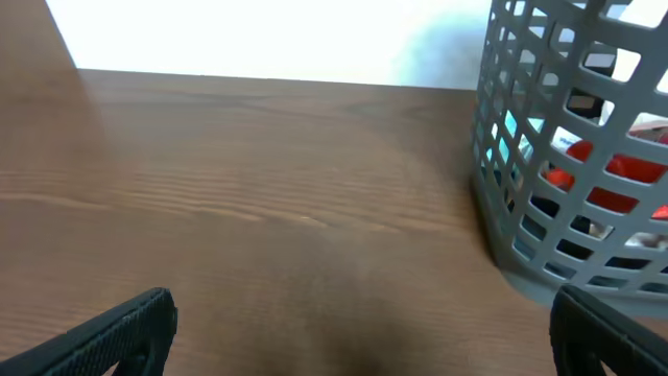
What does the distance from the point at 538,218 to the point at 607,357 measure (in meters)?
0.17

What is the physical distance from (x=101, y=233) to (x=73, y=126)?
9.66 inches

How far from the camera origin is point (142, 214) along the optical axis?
1.110 ft

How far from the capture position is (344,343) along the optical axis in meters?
0.24

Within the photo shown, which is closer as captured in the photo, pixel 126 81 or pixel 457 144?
pixel 457 144

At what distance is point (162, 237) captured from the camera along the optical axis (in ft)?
1.03

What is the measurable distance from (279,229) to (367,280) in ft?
0.33

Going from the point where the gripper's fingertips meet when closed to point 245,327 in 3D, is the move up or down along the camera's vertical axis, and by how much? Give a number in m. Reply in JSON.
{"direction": "down", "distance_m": 0.069}

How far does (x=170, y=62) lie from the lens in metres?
0.61

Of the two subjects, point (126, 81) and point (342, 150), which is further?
point (126, 81)

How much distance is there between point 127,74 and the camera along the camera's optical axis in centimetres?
61.6

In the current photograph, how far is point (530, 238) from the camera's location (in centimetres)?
23.2

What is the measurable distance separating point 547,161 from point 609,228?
0.06 meters

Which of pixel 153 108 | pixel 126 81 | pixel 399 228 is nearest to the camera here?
pixel 399 228

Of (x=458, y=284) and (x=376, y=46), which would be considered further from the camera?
(x=376, y=46)

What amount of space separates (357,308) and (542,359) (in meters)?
0.19

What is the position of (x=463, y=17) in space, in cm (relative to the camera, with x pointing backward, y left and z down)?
(-52.2, -19.7, -26.6)

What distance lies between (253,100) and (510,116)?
1.313ft

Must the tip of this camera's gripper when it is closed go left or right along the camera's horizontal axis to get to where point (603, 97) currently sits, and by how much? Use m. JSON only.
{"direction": "right", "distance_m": 0.125}

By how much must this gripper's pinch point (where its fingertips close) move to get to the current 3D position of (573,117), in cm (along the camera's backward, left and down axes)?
(-7.9, -12.4, -7.1)

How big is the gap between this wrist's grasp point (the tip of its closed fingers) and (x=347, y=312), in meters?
0.18

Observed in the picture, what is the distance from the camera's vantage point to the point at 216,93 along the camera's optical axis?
55.8 cm

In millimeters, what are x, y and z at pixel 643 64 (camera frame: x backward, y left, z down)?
(-138, -126, -51)

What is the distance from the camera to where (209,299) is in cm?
26.7

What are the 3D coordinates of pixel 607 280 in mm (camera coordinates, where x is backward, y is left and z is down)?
(-226, -183, 62)

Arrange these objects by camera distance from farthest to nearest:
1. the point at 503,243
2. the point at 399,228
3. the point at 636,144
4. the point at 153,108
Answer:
the point at 153,108 > the point at 399,228 > the point at 503,243 > the point at 636,144

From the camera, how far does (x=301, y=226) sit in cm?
33.2
